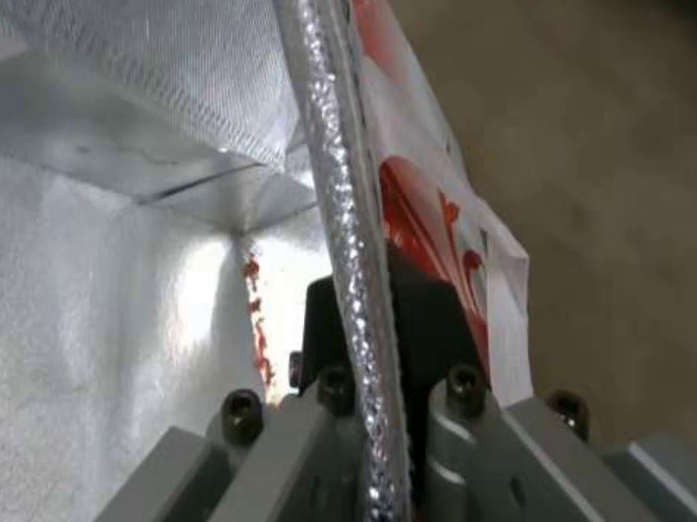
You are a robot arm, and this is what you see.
1. 60 cm — is the point at [653, 14] closer than that to the camera? Answer yes or no.
No.
2. Can you tell how far the point at [652, 171] is from the camera? No need to be exact.
67 cm.
3. What distance separates the point at [651, 177] from the camera? No need to be exact.
66 cm.
4. Tell me the distance between the point at [653, 14] and the point at [641, 229]. No need to be exact.
34 cm.
